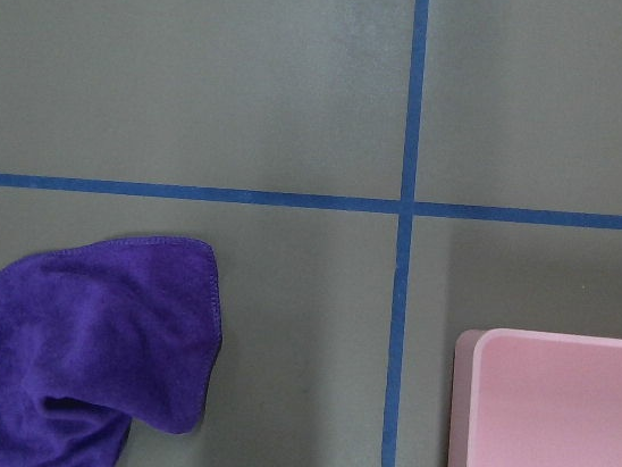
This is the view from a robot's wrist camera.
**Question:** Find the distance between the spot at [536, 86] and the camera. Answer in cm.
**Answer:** It's roughly 38.6 cm from the lens.

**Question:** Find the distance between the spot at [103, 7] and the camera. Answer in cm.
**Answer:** It's roughly 42.2 cm from the lens.

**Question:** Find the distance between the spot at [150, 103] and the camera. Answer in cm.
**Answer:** It's roughly 41.2 cm from the lens.

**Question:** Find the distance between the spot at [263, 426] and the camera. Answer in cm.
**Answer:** It's roughly 38.3 cm from the lens.

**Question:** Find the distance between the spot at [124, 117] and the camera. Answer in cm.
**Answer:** It's roughly 41.3 cm from the lens.

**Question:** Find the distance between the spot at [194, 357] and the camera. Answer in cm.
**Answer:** It's roughly 38.0 cm from the lens.

